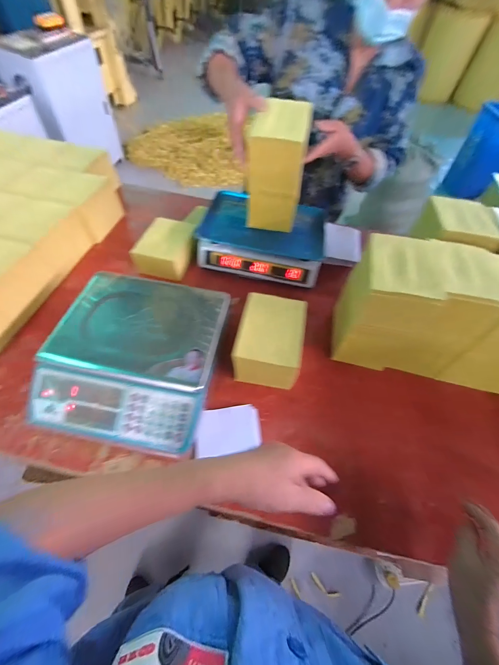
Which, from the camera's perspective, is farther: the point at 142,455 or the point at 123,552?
the point at 123,552

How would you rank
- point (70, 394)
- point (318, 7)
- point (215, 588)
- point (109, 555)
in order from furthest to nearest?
point (109, 555) > point (318, 7) > point (70, 394) > point (215, 588)

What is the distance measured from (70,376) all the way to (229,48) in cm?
84.6

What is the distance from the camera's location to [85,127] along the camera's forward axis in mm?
2082

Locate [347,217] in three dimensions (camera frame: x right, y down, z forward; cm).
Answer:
(79.0, -92.8, 220.5)

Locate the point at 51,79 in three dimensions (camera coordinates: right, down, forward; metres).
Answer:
(-1.282, -1.639, 1.769)

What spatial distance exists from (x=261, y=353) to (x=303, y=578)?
1.11 meters

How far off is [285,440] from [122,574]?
97.7 centimetres

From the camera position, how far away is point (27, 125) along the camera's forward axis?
1734 millimetres

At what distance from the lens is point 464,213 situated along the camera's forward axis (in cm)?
59.8

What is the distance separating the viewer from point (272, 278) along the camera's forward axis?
2.390 ft

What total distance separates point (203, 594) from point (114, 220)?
2.940 feet

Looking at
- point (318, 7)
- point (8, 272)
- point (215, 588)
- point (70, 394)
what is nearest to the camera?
point (215, 588)

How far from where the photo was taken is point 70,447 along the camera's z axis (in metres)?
0.48

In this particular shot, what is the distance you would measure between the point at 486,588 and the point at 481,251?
522mm

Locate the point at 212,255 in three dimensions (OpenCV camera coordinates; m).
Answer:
(-0.098, -0.201, 0.712)

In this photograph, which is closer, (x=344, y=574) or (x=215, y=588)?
(x=215, y=588)

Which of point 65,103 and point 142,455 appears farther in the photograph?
point 65,103

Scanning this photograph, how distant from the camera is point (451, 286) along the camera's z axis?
1.549 feet

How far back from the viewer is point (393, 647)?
0.98 metres

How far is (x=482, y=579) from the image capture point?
34.2cm

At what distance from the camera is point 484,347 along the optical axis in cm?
58.8

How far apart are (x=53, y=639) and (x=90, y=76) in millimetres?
2902
